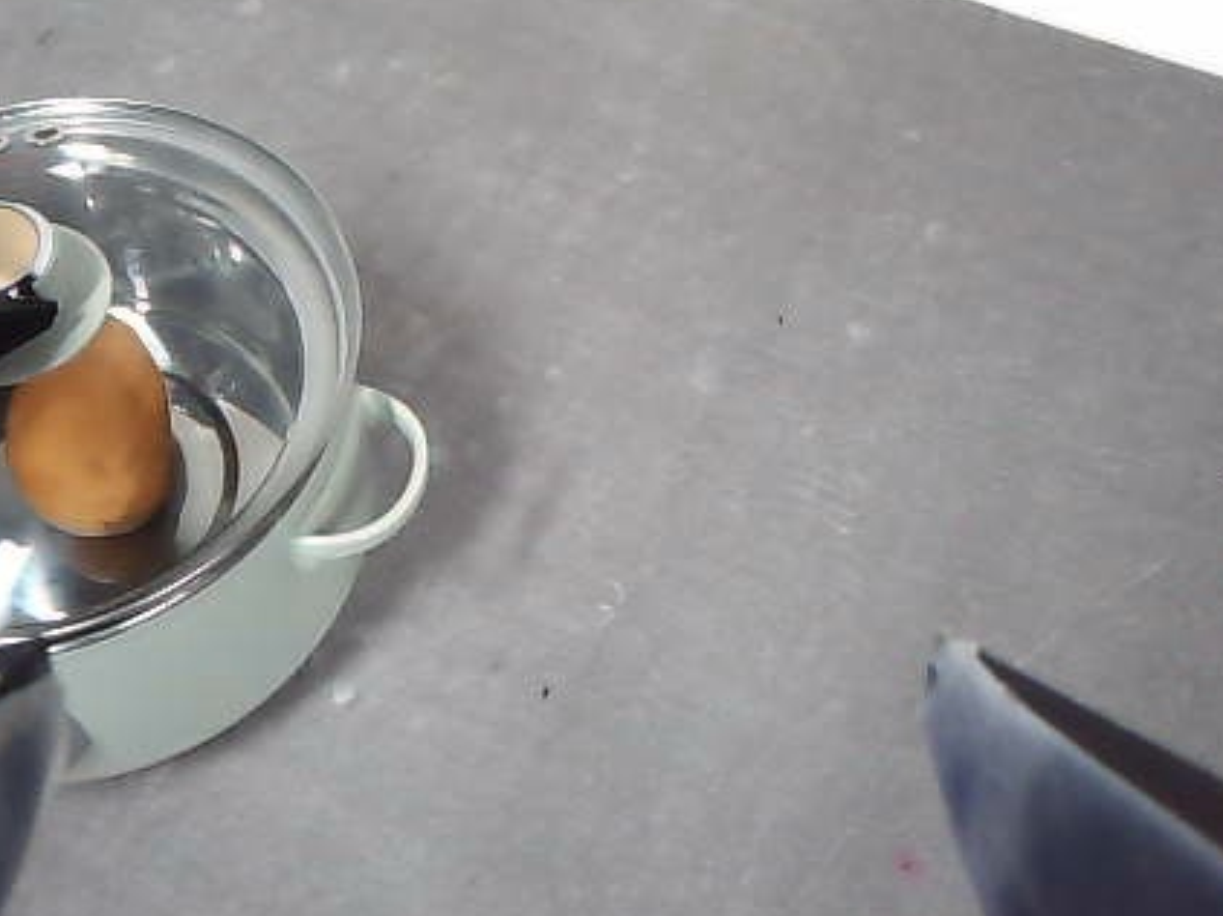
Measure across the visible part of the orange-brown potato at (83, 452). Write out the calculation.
Real size ≈ 6.6 cm
Edge pixels: (26, 494), (167, 392)
Apparent size = √((167 − 26)² + (494 − 392)²) = 174 px
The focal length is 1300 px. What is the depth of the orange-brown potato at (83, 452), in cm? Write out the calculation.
Distance from the camera = focal length × real size ÷ apparent size = 1300 × 6.6 ÷ 174 = 49.3 cm
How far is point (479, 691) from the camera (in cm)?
55.6
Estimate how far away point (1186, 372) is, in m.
0.654
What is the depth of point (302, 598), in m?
0.499
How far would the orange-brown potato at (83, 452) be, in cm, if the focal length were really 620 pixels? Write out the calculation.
Distance from the camera = focal length × real size ÷ apparent size = 620 × 6.6 ÷ 174 = 23.5 cm
